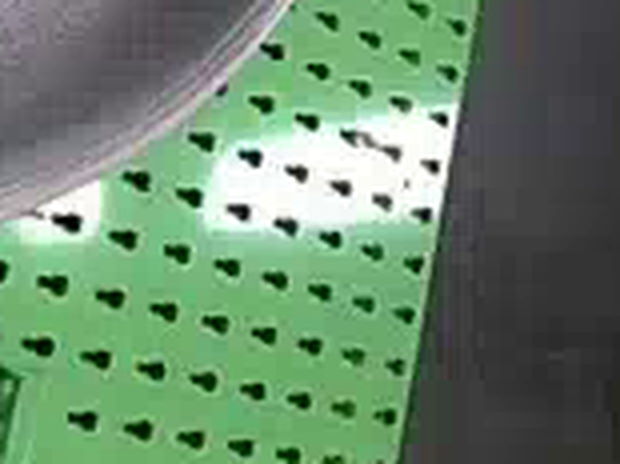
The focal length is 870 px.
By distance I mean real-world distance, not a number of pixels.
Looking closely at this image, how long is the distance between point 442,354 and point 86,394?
433 mm

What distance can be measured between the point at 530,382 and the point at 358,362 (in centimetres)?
29.5

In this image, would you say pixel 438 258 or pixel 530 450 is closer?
pixel 438 258

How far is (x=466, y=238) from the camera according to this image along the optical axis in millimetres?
986

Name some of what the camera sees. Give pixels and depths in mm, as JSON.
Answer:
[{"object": "wheel", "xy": [54, 142], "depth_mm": 161}]

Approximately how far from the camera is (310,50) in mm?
799

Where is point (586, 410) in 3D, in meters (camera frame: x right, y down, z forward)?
(0.323, 0.213, 1.086)

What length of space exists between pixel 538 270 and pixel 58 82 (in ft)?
3.052

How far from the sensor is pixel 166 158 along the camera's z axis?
71.7 centimetres

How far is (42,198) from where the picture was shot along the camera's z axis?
0.516 feet

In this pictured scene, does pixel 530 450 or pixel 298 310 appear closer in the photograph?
pixel 298 310

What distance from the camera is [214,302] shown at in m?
0.736

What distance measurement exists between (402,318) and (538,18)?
42.0cm

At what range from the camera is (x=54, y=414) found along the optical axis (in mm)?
654

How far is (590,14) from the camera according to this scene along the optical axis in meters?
1.098

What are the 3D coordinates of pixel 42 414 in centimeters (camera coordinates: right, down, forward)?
(-20.8, 14.1, 64.8)

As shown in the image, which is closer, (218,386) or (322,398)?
(218,386)

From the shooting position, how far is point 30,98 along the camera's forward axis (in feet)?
0.558
